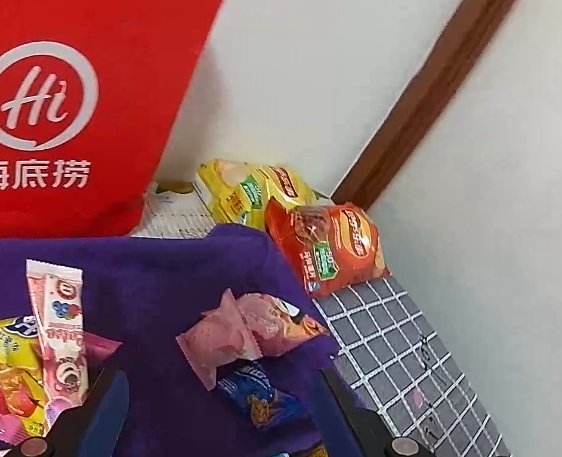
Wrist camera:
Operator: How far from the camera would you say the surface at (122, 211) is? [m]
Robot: ~0.313 m.
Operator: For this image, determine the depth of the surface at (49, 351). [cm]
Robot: ~15.3 cm.
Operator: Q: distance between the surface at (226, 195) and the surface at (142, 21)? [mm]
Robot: ~252 mm.
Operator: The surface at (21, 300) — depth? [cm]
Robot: ~23.1 cm.
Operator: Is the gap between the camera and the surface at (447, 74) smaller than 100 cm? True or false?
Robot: True.
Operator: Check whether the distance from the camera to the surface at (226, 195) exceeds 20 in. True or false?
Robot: False.
